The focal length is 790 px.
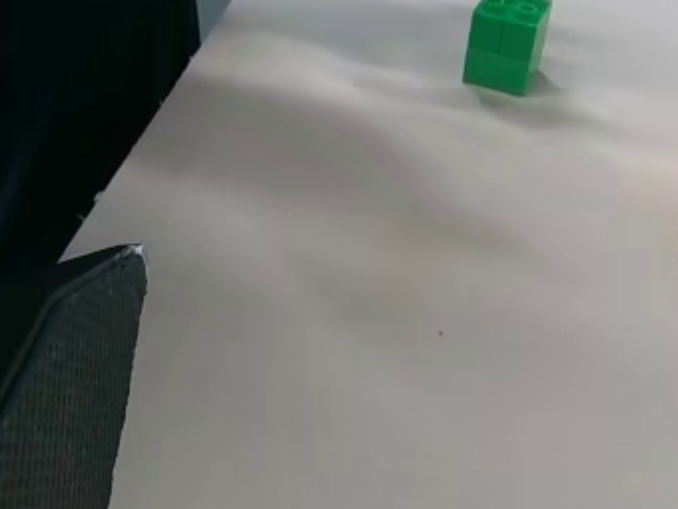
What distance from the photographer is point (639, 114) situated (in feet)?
1.175

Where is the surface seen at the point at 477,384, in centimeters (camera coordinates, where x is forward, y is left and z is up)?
(24.1, -4.2, -3.9)

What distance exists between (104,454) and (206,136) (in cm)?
25.9

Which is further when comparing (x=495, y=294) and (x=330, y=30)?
(x=330, y=30)

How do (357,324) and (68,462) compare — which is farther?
(357,324)

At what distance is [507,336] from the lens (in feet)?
0.840

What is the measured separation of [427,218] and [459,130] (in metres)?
0.064

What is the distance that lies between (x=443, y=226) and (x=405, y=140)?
5.6 centimetres

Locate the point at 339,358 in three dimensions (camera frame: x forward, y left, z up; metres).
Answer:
(0.246, 0.000, -0.031)

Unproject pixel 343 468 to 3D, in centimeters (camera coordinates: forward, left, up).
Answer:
(21.8, -0.1, -5.7)

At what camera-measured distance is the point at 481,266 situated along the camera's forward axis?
0.920ft

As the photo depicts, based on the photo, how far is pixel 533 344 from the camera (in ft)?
0.832

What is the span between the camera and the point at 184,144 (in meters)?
0.329

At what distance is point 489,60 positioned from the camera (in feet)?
1.182

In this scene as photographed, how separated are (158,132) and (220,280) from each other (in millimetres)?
97

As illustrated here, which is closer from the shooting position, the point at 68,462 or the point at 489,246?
the point at 68,462

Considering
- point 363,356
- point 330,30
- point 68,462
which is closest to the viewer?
point 68,462

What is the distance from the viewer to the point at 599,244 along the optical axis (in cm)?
29.0

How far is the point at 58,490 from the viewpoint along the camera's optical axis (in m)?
0.073

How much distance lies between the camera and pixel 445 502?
0.213 meters

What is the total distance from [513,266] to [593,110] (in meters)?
0.119

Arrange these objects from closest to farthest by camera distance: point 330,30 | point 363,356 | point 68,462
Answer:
point 68,462 → point 363,356 → point 330,30

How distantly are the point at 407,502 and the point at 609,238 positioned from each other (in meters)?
0.135
